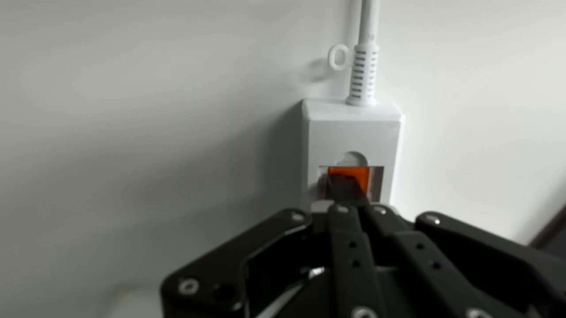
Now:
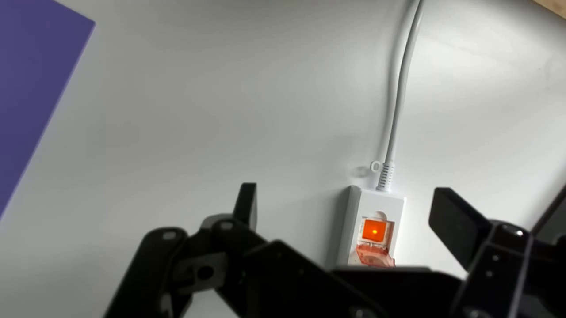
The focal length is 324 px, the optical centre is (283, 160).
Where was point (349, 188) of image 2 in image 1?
[299, 108]
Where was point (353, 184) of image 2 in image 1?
[308, 96]
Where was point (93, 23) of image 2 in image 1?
out of view
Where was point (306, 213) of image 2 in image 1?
[236, 163]
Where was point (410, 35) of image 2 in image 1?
out of view
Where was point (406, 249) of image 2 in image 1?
[415, 189]
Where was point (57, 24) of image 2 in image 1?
out of view
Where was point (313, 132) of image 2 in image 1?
[205, 13]
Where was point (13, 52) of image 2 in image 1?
out of view
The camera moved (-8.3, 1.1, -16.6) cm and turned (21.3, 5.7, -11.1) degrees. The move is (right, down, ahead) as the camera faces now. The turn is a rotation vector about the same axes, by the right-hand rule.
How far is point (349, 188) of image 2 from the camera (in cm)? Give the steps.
Match in image 1: (299, 108)
Lens distortion: small
With the camera's turn undone = (299, 108) rotated by (-21.3, -5.7, 11.1) degrees = (265, 230)
Parallax in x = 265 - 349 = -84 px
Pixels from centre = 265 - 283 = -18 px
Depth = (focal length × move right - pixels from centre × move ahead) / parallax = (324 × (-8.3) - (-18) × (-16.6)) / (-84) = (-2689.2 - 298.8) / (-84) = -2988 / (-84) = 35.6 cm
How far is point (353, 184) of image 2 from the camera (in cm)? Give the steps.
Match in image 1: (308, 96)
Lens distortion: small
With the camera's turn undone = (308, 96) rotated by (-21.3, -5.7, 11.1) degrees = (276, 220)
Parallax in x = 276 - 353 = -77 px
Pixels from centre = 276 - 283 = -7 px
Depth = (focal length × move right - pixels from centre × move ahead) / parallax = (324 × (-8.3) - (-7) × (-16.6)) / (-77) = (-2689.2 - 116.2) / (-77) = -2805.4 / (-77) = 36.4 cm
